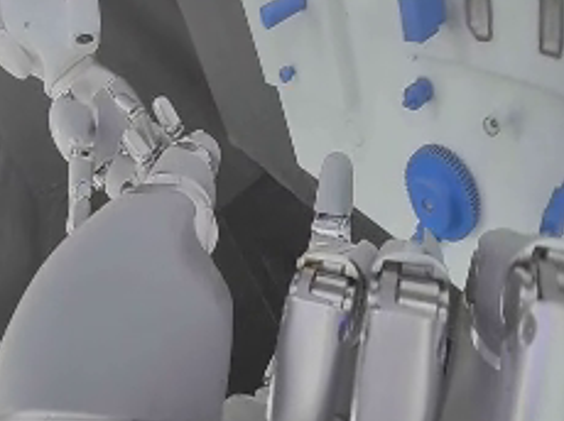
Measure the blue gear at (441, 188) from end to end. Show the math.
True size ≈ 5.9 cm
Edges: (427, 145), (458, 238)
Size in pixels = √((458 − 427)² + (238 − 145)²) = 98 px
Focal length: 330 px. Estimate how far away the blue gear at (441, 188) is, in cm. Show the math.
Depth = focal length × true size ÷ size in pixels = 330 × 5.9 ÷ 98 = 19.9 cm
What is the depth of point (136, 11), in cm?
111.9
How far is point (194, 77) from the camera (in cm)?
133.8
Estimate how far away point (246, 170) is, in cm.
155.5
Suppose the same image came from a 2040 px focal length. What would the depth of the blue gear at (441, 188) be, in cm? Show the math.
Depth = focal length × true size ÷ size in pixels = 2040 × 5.9 ÷ 98 = 122.8 cm
